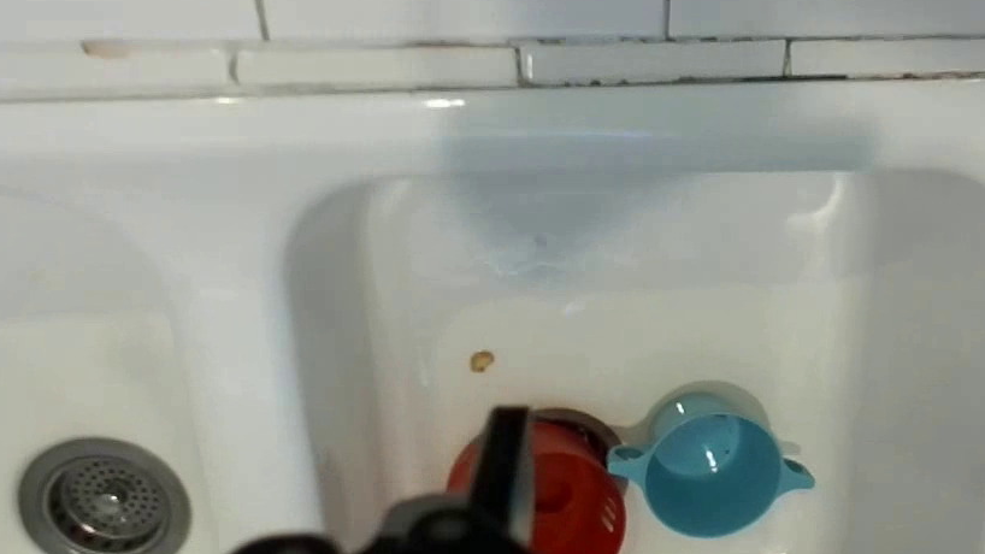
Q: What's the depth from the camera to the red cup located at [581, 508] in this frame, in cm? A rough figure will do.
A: The red cup located at [581, 508] sits about 65 cm away.
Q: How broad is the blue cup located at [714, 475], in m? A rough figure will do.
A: 0.10 m or so.
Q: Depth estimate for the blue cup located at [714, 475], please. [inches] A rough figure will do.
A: Estimated at 26 in.
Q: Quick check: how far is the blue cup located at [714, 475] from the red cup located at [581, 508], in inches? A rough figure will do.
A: I'd say 4 in.
